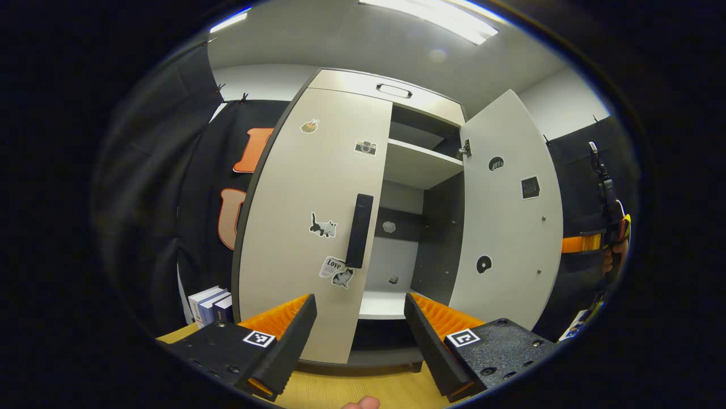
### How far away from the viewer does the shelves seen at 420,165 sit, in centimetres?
50.5 centimetres.

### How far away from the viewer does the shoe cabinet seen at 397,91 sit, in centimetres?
45.5 centimetres.

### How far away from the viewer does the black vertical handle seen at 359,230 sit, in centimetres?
31.5 centimetres.

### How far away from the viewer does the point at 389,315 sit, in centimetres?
36.4 centimetres.

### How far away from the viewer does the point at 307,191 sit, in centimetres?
34.6 centimetres.

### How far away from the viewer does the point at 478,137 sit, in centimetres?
38.4 centimetres.

